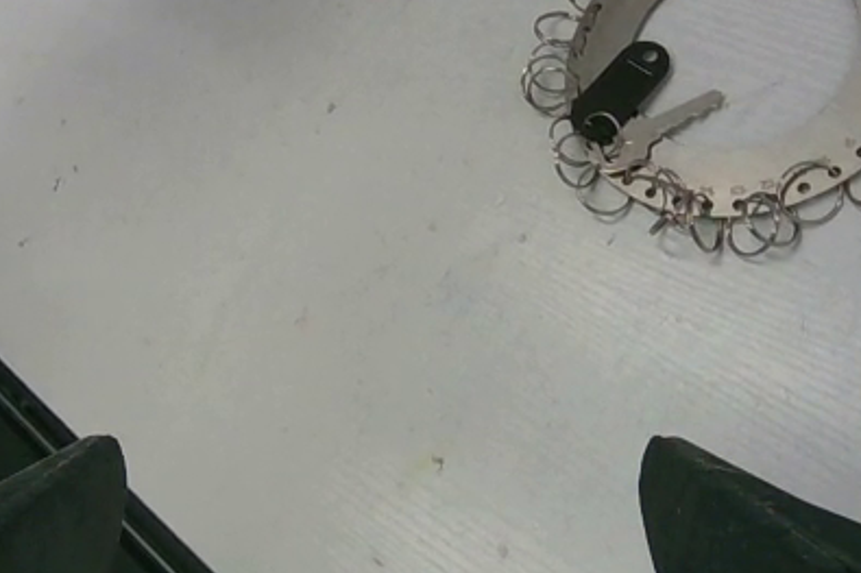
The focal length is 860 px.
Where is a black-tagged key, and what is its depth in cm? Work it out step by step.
Location: (641, 68)
Edge pixels: (583, 132), (661, 47)
Apparent size = sqrt((661 - 583)^2 + (132 - 47)^2) = 115 px
Real size: about 4.7 cm
Distance = focal length * real size / apparent size = 860 * 4.7 / 115 = 35.1 cm
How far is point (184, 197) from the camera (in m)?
0.470
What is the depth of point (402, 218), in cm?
39.7
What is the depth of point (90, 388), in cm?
47.5
